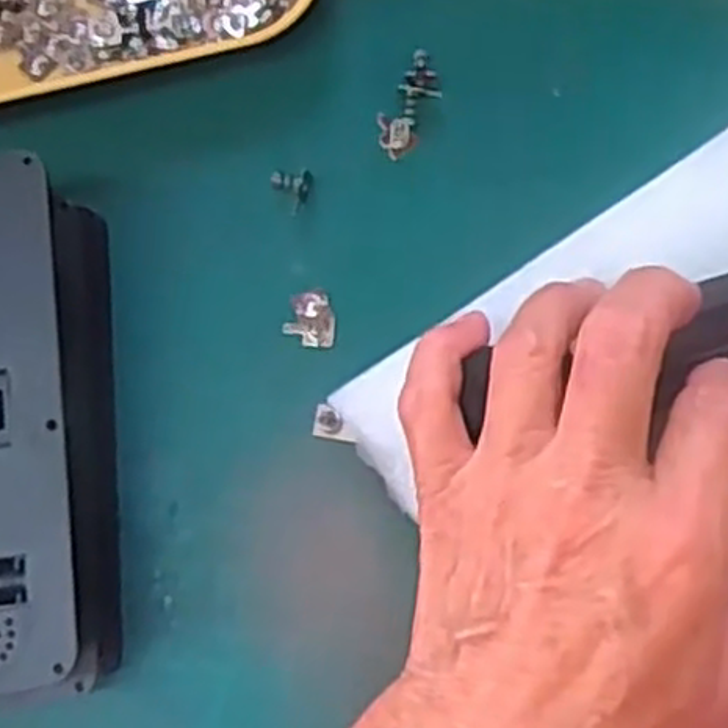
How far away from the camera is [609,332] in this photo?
0.826ft

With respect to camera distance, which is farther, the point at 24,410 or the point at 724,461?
the point at 24,410

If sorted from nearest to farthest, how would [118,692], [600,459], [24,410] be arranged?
[600,459], [24,410], [118,692]

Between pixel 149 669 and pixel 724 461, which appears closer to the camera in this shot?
pixel 724 461

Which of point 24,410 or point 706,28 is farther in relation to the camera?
point 706,28

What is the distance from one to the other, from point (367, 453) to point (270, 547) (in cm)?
3.8

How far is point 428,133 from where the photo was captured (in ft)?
1.08

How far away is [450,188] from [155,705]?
17.0 cm

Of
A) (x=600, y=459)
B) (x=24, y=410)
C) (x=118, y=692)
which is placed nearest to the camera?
(x=600, y=459)

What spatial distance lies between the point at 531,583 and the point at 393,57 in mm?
168

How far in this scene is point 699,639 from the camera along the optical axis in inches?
9.49

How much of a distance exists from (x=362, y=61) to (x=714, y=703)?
0.668 feet

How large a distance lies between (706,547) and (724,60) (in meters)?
0.17

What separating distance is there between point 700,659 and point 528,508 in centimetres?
4.9

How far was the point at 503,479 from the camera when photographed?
0.26 m

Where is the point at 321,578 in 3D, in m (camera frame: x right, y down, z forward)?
(-0.012, 0.060, 0.315)

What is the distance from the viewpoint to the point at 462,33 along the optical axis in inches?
13.10

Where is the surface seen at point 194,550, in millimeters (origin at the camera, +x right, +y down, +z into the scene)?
(-48, 52, 317)

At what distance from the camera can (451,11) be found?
0.33 meters

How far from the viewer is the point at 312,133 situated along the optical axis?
32.6 centimetres

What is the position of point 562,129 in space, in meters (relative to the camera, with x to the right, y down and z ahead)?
(0.062, -0.073, 0.332)

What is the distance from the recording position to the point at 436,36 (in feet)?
1.09

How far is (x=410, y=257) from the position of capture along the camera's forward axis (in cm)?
32.9
